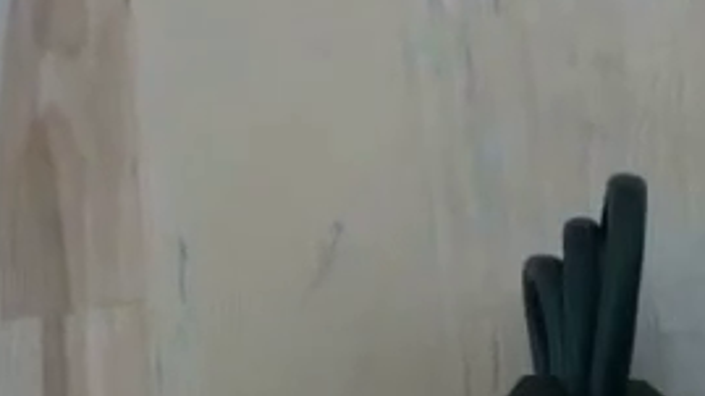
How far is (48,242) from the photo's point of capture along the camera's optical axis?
5.66 inches

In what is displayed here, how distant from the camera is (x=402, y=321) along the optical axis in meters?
0.129

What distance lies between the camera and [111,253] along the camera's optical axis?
141mm

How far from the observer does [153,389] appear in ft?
0.439

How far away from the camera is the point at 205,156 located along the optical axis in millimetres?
142

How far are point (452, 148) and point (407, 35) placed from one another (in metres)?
0.021

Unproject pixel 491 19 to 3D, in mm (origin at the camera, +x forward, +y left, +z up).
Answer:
(138, -23, 29)

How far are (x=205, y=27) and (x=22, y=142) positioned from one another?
3.5 centimetres

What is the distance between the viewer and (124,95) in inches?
5.82

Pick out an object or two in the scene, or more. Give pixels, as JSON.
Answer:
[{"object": "thin black cable", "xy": [596, 287]}]

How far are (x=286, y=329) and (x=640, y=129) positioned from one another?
6.3cm

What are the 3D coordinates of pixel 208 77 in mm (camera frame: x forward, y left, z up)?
(146, 22, 19)

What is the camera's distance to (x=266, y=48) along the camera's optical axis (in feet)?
0.476

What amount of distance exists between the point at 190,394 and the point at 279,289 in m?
0.021

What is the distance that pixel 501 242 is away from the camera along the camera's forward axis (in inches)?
5.07
